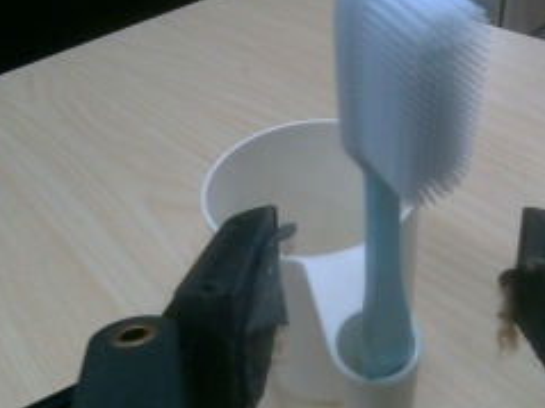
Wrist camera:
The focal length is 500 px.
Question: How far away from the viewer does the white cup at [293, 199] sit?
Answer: ~21.0 cm

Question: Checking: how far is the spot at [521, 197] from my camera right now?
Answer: ~27.3 cm

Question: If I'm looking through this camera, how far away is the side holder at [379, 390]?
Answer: ~11.2 cm

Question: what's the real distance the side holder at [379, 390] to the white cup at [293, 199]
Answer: ~10.9 cm

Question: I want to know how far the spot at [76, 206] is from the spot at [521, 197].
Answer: ~27.6 cm

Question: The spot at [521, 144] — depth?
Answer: ~30.6 cm

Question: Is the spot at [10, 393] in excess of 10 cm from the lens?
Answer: yes

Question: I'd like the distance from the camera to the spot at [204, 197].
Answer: ~17.0 cm

